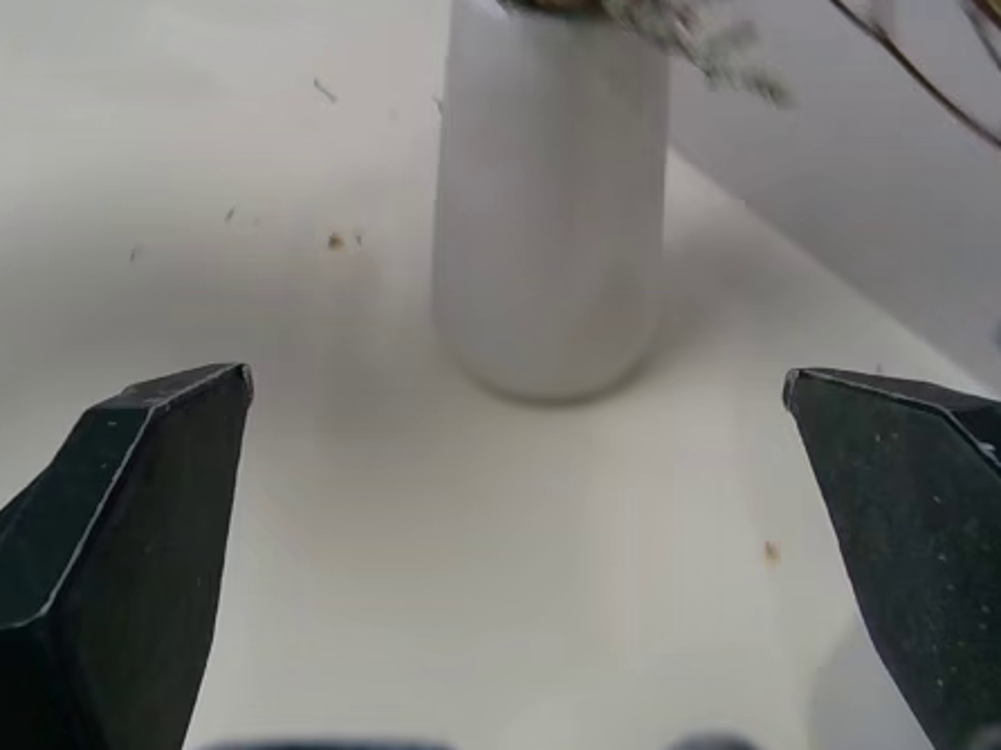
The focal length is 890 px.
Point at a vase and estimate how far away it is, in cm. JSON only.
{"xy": [555, 99], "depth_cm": 23.3}
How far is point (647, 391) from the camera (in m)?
0.32
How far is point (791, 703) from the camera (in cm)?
24.4
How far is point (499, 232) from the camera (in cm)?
27.0
